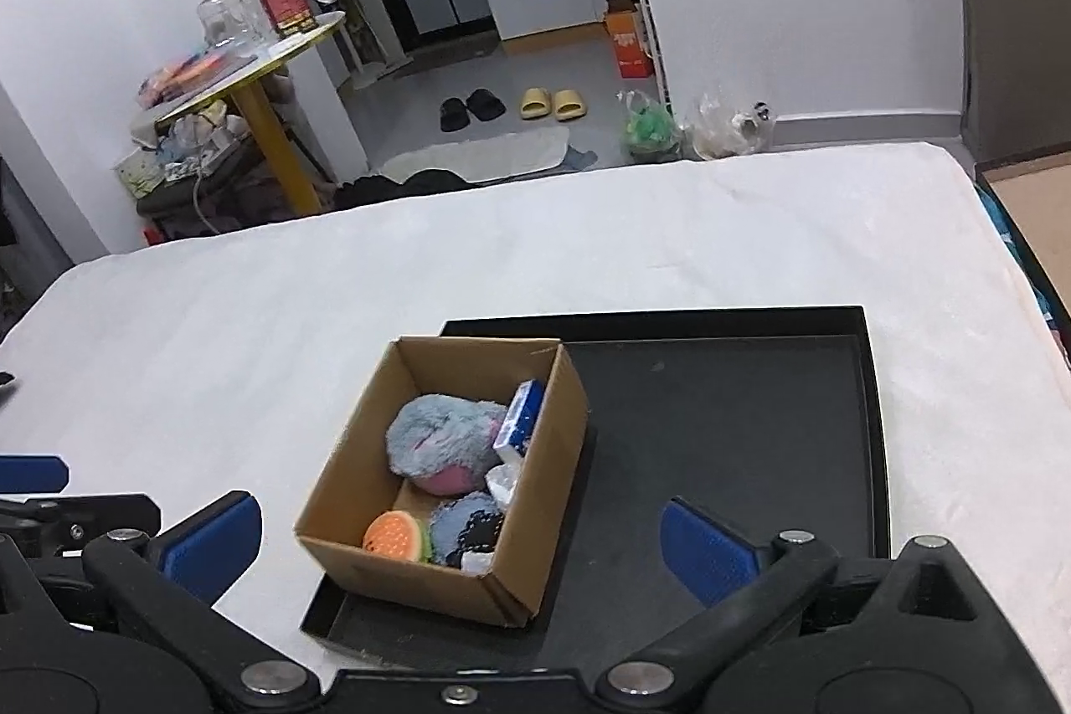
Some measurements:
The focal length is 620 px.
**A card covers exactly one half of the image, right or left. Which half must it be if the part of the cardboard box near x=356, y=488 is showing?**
right

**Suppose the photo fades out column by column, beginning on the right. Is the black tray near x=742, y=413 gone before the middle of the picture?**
yes

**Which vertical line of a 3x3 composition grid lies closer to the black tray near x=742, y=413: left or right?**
right

